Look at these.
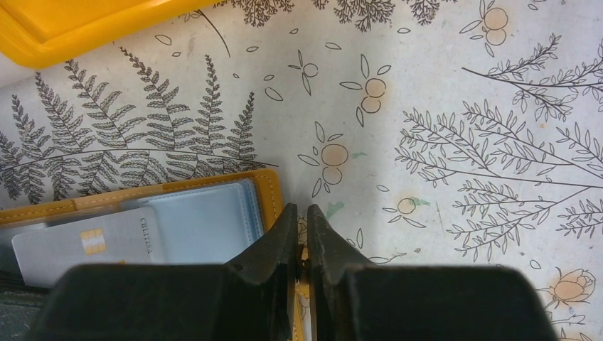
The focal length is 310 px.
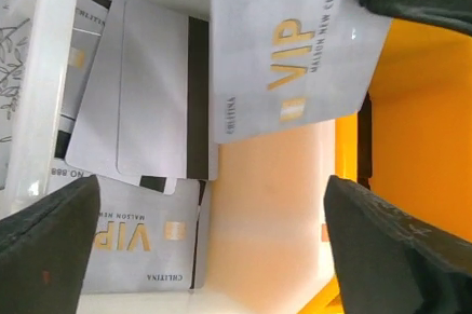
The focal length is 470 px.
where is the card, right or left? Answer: left
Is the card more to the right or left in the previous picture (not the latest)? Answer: left
